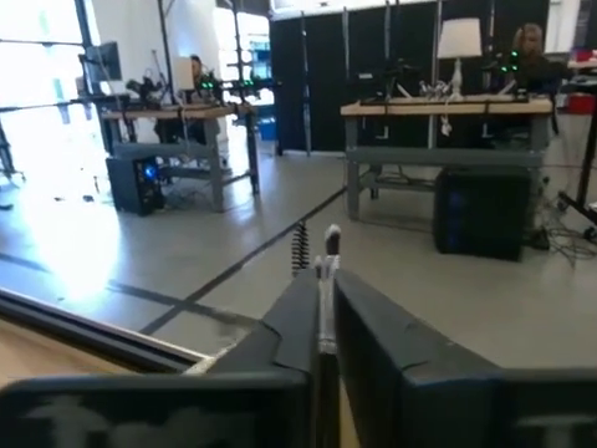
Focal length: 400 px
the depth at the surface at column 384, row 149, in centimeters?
Depth: 279.1 centimeters.
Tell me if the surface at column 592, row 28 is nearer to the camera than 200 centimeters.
No
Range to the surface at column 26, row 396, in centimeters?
3.4 centimeters from the camera.
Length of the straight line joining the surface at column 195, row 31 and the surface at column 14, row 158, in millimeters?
About 2564 millimeters.
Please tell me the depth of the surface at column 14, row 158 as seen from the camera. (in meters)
4.605 meters.
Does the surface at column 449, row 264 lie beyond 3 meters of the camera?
No
